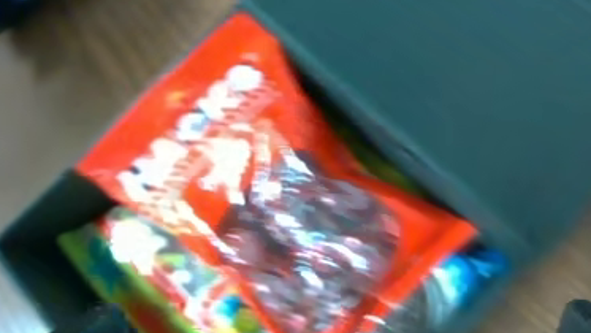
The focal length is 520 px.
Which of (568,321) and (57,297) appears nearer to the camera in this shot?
(568,321)

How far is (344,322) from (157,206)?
0.346 feet

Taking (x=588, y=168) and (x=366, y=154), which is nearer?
(x=588, y=168)

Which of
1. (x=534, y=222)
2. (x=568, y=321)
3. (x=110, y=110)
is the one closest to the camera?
(x=568, y=321)

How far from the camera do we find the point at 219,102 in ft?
0.851

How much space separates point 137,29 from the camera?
0.382 metres

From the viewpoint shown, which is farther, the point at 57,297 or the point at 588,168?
the point at 57,297

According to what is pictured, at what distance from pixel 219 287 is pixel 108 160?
92 mm

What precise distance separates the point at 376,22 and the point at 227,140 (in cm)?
10.5

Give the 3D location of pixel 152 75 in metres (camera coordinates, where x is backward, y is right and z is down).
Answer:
(-0.369, -0.100, -0.064)

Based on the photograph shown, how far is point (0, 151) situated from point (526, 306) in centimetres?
36.4

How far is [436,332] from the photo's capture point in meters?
0.242

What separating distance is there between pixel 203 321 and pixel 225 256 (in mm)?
59

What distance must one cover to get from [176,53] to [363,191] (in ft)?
0.637

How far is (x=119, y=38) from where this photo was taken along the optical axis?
15.05 inches

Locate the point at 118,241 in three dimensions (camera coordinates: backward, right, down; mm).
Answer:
(-311, -103, 44)

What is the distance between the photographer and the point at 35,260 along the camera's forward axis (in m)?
0.285

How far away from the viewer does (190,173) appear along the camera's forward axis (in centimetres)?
25.5

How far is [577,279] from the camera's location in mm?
282

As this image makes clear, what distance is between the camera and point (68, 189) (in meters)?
0.286

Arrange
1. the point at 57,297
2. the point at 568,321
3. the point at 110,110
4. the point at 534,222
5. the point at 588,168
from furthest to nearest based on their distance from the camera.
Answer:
the point at 110,110 > the point at 57,297 > the point at 588,168 > the point at 534,222 > the point at 568,321

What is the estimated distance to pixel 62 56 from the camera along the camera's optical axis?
1.275 ft

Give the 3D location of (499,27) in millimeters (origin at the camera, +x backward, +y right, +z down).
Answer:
(-296, 122, -83)
